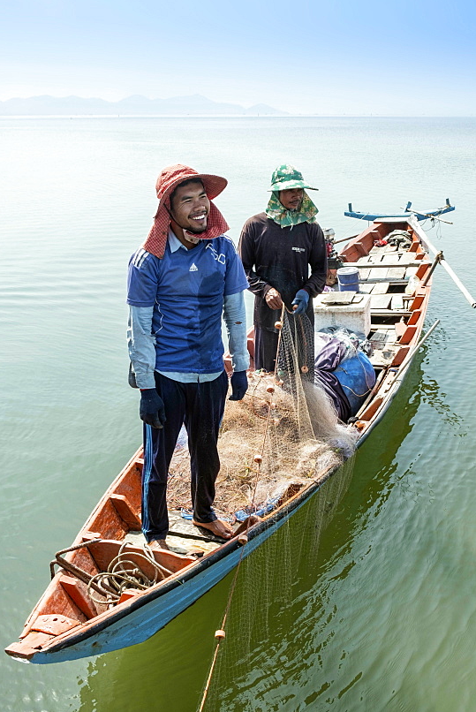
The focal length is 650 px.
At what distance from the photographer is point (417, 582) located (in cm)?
505

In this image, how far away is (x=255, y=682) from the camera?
4.17 meters

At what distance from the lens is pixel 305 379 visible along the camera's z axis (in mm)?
5420

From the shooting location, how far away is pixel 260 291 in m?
5.27

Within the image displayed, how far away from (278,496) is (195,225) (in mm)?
2219

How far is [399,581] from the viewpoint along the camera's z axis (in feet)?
16.6

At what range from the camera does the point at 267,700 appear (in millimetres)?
4047

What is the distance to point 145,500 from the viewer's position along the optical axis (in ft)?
13.0

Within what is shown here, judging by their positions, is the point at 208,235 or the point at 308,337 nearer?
the point at 208,235

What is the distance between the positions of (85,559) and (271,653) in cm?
145

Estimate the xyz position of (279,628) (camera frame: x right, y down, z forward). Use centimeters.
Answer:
(29, 192, 460)

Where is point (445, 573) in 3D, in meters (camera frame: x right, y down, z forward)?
(1.65, 1.73, 5.13)

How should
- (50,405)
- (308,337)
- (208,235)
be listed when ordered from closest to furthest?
(208,235) < (308,337) < (50,405)

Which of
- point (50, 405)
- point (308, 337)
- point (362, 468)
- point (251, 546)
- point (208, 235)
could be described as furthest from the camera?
point (50, 405)

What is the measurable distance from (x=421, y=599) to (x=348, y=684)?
1006 millimetres

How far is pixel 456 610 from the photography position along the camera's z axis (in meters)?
4.74

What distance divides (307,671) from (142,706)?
1088mm

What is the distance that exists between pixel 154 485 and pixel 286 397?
1.69m

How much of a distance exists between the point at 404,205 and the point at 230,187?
8101 millimetres

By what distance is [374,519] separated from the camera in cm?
585

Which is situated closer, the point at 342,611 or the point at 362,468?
the point at 342,611

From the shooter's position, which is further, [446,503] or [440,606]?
[446,503]

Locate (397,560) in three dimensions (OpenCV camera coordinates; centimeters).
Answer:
(131, 168, 532)
